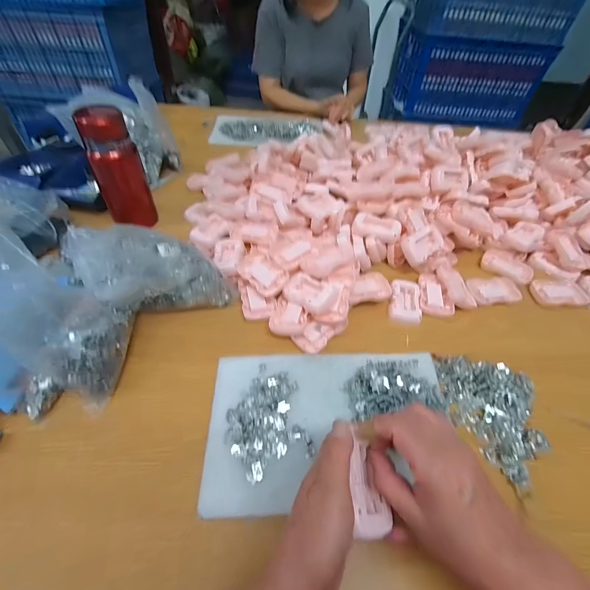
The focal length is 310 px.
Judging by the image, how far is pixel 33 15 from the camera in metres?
1.799

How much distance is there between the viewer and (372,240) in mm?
574

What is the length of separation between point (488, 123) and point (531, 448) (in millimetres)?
2664

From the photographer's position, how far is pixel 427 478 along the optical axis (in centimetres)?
22.6

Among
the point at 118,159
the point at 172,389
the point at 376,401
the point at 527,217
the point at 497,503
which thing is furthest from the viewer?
the point at 527,217

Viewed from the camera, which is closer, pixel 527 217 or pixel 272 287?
pixel 272 287

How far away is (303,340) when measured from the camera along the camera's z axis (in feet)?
1.524

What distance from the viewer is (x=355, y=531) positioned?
24.4 centimetres

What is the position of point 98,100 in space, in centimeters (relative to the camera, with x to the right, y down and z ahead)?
(-46.0, -45.6, 73.0)

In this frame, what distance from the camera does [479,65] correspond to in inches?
81.14

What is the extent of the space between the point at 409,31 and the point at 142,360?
2.707 meters

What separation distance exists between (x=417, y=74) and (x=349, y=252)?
2.271 m

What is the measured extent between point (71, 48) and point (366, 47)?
1.892 metres

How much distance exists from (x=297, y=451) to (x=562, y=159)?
927 mm

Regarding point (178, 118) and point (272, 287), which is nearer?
point (272, 287)

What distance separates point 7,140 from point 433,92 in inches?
96.74

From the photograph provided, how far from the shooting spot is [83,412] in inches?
15.14

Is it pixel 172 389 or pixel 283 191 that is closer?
pixel 172 389

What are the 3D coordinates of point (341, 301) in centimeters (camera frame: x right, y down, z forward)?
(7.1, 1.0, 47.6)

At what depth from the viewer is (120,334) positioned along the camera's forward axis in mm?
417

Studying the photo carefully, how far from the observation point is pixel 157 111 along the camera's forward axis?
76.4 cm

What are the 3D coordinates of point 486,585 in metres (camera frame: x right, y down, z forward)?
(0.134, 0.202, 0.218)

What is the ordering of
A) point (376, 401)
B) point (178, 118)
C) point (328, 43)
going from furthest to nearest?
point (328, 43) → point (178, 118) → point (376, 401)
